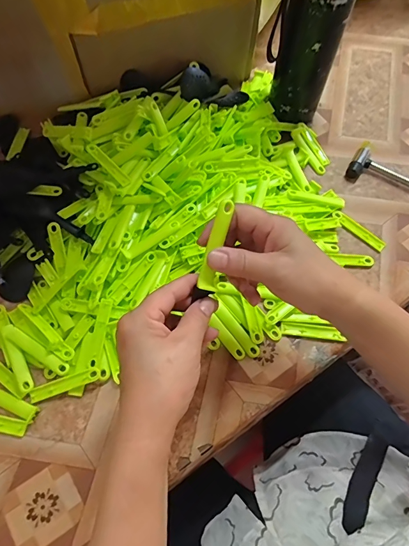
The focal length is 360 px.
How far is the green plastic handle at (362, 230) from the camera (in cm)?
46.6
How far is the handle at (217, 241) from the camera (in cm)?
30.3
